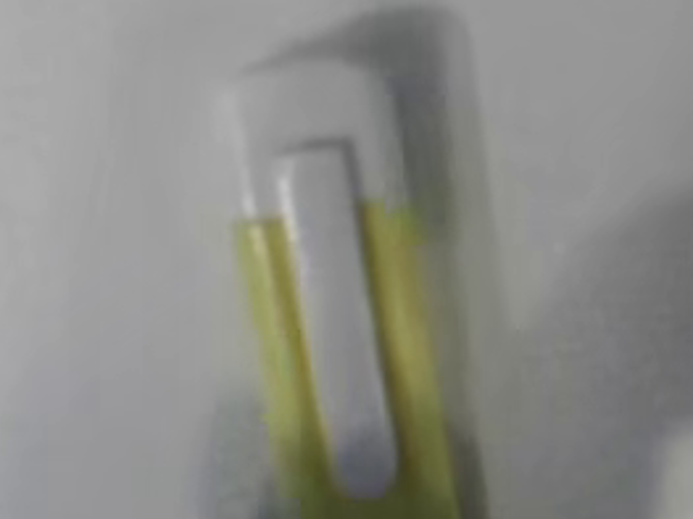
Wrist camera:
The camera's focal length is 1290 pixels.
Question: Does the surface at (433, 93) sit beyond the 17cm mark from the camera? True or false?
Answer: False.

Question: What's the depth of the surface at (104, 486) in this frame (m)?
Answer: Estimated at 0.122m.

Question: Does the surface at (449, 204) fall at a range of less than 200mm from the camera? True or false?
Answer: True.

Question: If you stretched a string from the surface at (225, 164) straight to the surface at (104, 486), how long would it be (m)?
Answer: Looks like 0.033m.

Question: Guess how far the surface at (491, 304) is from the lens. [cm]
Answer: The depth is 11.9cm.

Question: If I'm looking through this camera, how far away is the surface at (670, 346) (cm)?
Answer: Maybe 12.0cm.

